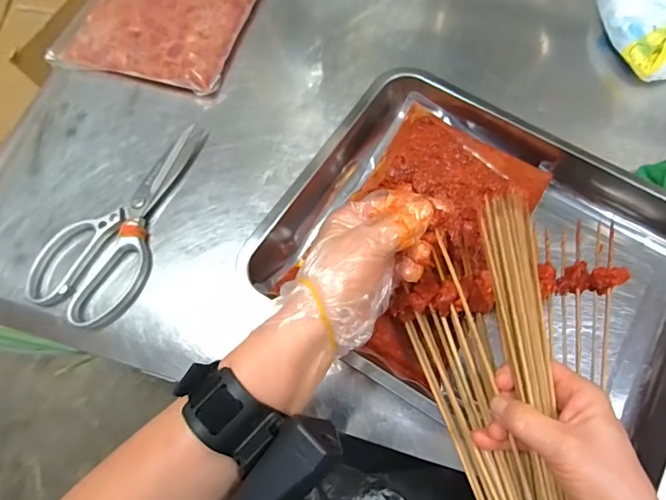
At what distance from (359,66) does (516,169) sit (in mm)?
229

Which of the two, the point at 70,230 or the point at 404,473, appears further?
the point at 70,230

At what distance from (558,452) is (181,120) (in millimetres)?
491

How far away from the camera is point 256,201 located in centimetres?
47.8

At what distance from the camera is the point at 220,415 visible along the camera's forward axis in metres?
0.27

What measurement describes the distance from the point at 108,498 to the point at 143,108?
413mm

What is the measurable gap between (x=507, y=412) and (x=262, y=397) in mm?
155

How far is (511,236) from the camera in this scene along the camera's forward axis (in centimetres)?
28.6

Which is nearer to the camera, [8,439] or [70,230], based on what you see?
[70,230]

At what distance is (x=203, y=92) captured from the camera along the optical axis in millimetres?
526

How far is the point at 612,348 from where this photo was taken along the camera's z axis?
0.38 meters

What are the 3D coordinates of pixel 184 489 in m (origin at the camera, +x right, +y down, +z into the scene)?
(-0.079, 0.132, 0.262)

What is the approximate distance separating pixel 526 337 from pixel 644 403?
0.17 meters

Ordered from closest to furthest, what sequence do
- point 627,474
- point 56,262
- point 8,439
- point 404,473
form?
point 627,474 < point 404,473 < point 56,262 < point 8,439

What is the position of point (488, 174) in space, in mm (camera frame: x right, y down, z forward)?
(156, -75, 417)

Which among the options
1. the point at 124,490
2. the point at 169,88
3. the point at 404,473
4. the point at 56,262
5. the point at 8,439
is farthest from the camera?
the point at 8,439

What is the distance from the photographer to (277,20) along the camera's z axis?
22.32 inches

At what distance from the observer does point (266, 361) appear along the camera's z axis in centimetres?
27.2

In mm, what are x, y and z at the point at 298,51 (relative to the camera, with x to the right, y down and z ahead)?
(-37, -240, 543)

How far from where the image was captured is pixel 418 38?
0.52 m

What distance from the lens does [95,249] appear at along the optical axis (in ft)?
1.55

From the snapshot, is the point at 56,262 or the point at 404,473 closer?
the point at 404,473

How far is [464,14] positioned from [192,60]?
0.33m
